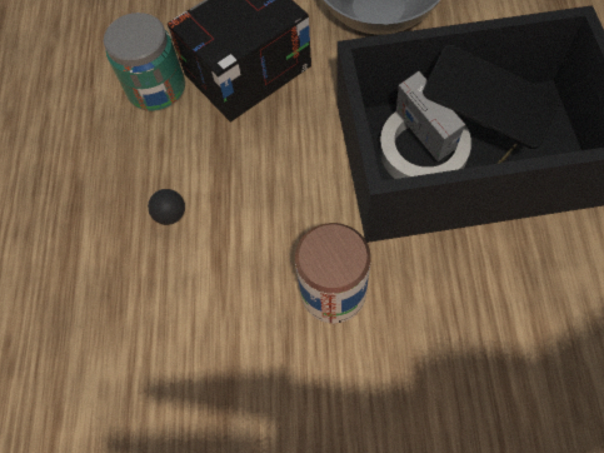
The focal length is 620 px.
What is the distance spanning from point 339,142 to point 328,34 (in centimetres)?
17.8

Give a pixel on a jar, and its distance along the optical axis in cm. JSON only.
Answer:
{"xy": [144, 60], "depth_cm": 72.9}

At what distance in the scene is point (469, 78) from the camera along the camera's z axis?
0.675m

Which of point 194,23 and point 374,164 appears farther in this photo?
point 194,23

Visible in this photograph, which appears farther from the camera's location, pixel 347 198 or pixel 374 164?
pixel 347 198

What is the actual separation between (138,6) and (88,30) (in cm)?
7.9

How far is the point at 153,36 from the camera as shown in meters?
0.735

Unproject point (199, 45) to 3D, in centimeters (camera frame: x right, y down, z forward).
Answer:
(-12.1, -21.4, 73.1)

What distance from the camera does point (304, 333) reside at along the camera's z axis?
0.679 metres

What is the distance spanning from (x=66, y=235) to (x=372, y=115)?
40.4 centimetres

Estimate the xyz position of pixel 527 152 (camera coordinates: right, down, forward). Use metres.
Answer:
(0.279, -0.092, 0.757)

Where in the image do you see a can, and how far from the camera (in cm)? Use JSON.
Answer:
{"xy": [333, 272], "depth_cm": 59.0}

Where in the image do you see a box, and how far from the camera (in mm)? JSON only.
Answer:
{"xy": [428, 118], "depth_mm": 674}

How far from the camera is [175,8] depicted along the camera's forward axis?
891 mm

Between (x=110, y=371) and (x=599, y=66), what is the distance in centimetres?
63.5

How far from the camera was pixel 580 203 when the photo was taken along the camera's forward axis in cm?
70.7

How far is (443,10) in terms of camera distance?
86.4 cm

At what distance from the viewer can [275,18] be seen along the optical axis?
74.4 centimetres

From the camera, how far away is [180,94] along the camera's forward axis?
2.671ft
